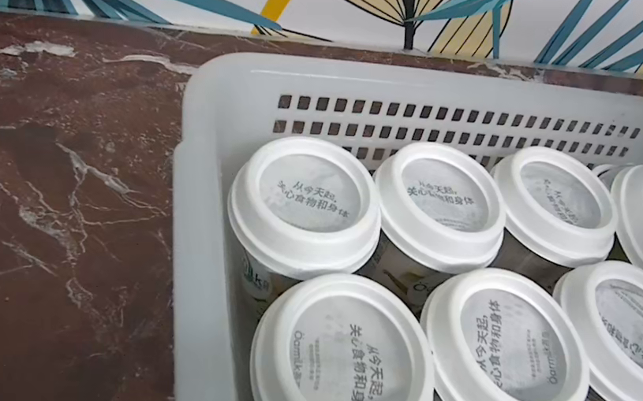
When you look at this photo, can you tell me which of the two, point (77, 328) or point (144, 217), is positioned farther away from the camera that took it?
Point (144, 217)
What's the distance from my viewpoint to point (468, 322), in cm?
Roughly 23.7 centimetres
Who's farther from the camera here, point (579, 9) or point (419, 202)?
Point (579, 9)
Please compute the straight-line distance between point (270, 326) and point (77, 328). (Unit: cm)
Roughly 11.9 centimetres
Depth of point (270, 326) from the viewer, in cm?
Roughly 20.5 centimetres
